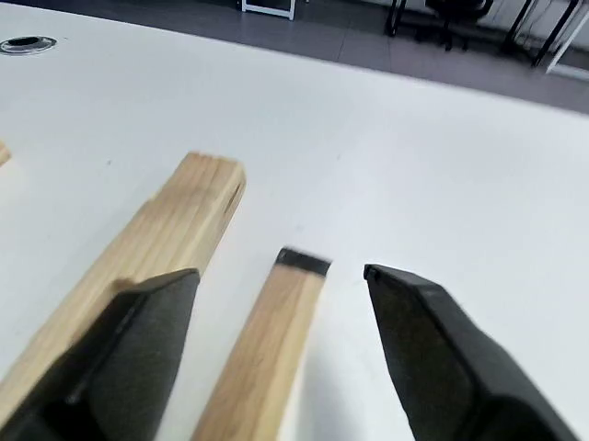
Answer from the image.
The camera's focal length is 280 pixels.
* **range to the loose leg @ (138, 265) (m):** 0.114
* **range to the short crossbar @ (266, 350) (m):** 0.101
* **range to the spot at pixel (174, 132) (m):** 0.205
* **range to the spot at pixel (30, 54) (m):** 0.268
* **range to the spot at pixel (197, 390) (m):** 0.108
